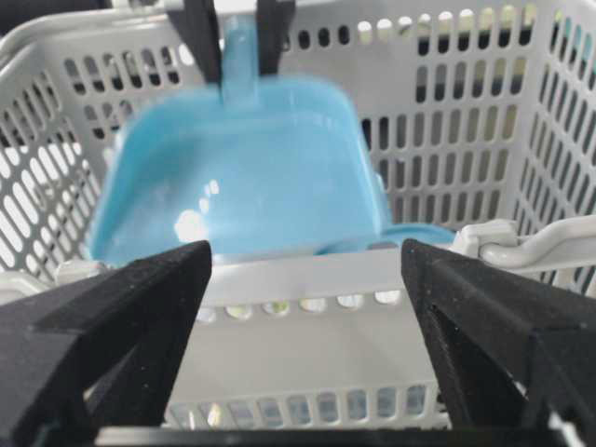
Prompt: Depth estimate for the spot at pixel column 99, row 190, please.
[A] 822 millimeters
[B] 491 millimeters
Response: [B] 491 millimeters

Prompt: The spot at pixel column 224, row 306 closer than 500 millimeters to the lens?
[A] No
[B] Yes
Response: [B] Yes

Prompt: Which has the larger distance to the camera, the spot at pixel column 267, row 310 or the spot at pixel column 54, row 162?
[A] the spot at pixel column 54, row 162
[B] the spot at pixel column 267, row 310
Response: [A] the spot at pixel column 54, row 162

